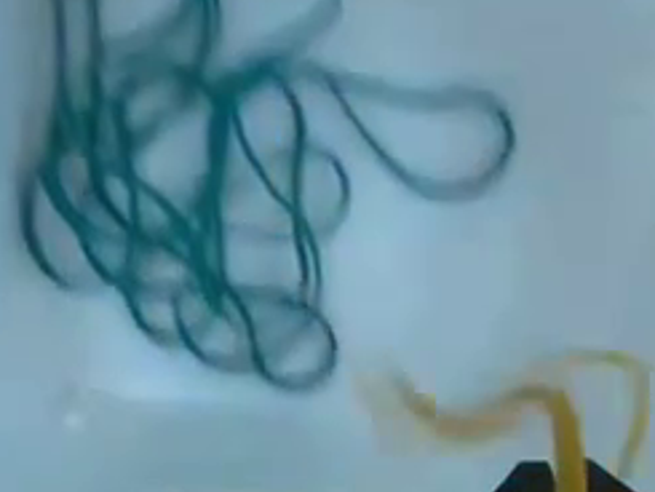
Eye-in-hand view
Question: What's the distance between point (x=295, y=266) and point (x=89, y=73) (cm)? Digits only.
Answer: 7

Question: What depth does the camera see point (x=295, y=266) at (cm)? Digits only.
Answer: 26

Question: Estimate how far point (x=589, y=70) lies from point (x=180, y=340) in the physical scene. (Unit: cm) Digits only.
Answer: 14

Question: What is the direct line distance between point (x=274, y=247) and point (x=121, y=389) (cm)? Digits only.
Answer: 6

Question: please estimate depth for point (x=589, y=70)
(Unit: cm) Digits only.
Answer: 26

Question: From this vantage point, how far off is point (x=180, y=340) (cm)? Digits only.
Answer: 26

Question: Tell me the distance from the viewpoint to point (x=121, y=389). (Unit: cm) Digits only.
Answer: 26

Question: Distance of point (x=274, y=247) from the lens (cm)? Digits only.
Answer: 26

